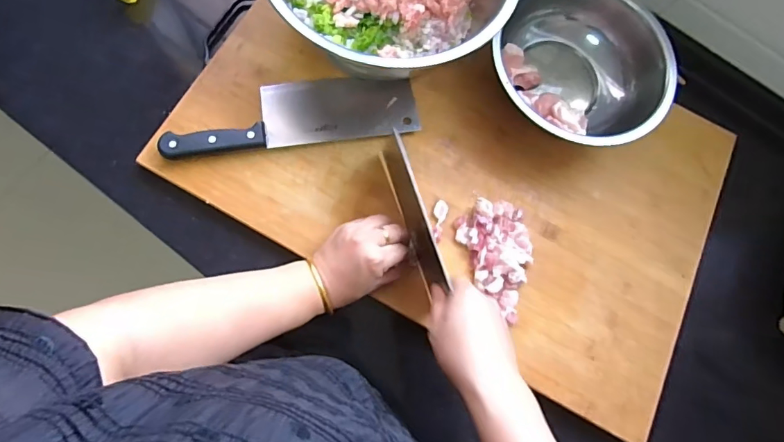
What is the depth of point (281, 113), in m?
0.50
